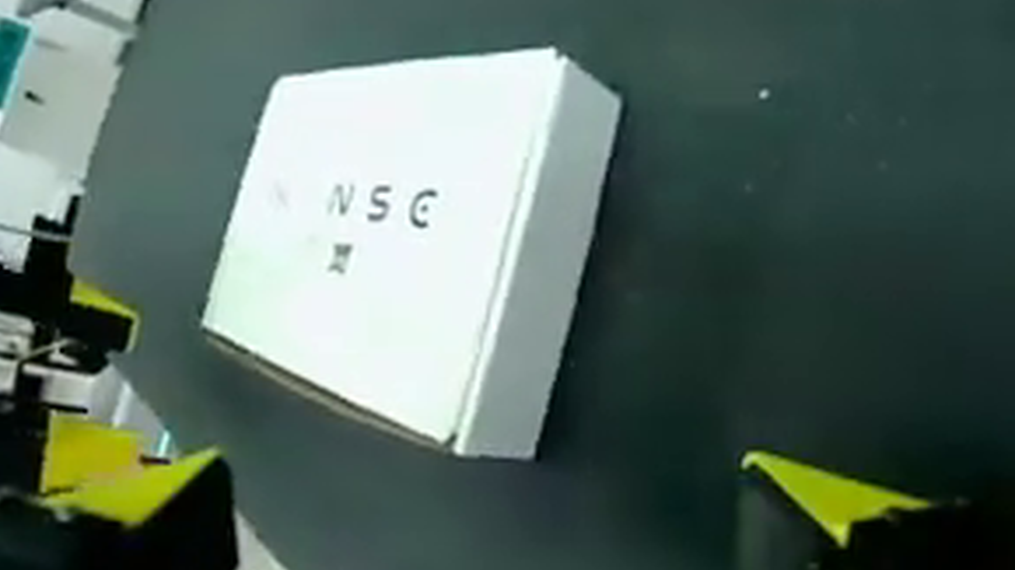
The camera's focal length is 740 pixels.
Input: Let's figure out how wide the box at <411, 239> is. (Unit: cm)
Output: 14.7
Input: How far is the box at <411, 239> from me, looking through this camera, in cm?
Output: 28.6
